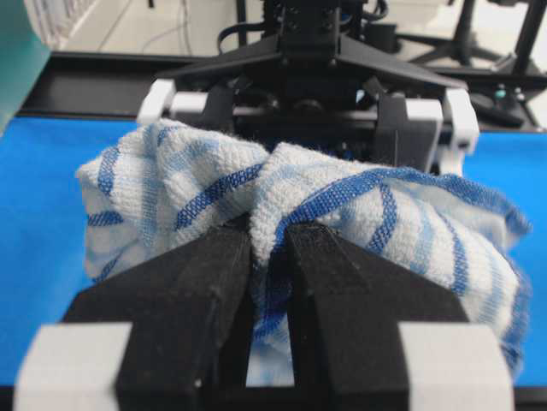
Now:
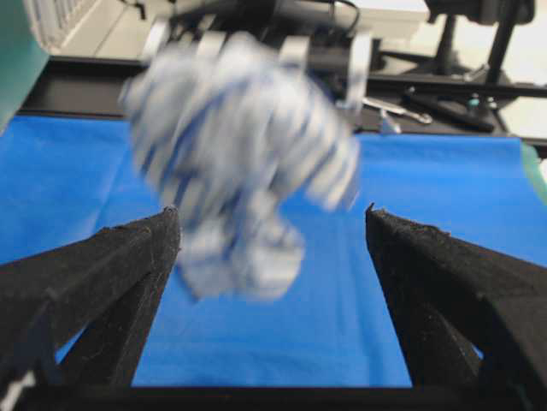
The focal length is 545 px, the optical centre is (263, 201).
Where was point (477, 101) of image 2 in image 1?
[504, 92]
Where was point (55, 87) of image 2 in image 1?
[57, 85]
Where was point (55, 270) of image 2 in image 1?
on the gripper
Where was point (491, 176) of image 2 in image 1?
[521, 177]
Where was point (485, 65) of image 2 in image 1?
[512, 54]
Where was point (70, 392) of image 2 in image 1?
on the gripper
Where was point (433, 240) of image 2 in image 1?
on the gripper
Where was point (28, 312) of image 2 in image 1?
on the gripper
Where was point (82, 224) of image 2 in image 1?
[84, 237]
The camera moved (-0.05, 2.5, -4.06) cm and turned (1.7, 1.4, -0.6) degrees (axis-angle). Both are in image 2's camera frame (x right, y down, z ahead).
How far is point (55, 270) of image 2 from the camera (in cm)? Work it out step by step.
Same point in image 1: it moves with the camera, so can't triangulate
Depth by eye: about 10.6 cm
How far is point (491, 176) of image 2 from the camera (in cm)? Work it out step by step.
Same point in image 1: (521, 177)
Lens distortion: small
With the camera's turn undone = (521, 177) rotated by (-1.7, -1.4, 0.6) degrees = (505, 196)
Shift in y = 196 - 176 = 20 px
Pixels from centre = 196 - 201 = -5 px
Depth = (focal length * move down - pixels from centre * move ahead) / shift = (545 * 2.5 - (-5) * (-4.06)) / 20 = (1362.5 - 20.3) / 20 = 1342.2 / 20 = 67.1 cm
